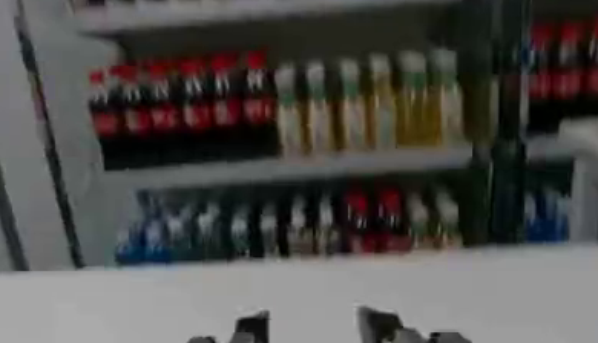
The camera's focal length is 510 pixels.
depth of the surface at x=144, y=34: 56.5 inches
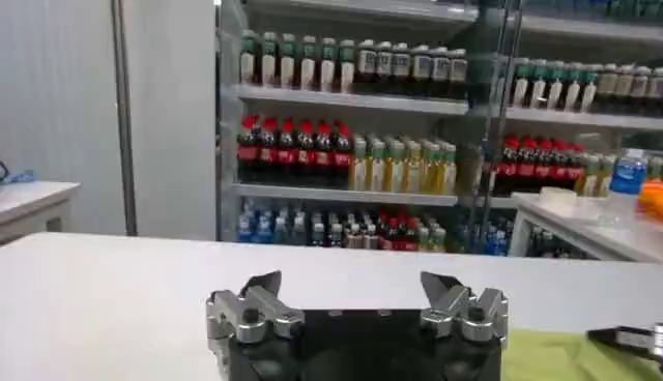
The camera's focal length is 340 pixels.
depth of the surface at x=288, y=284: 19.3 inches
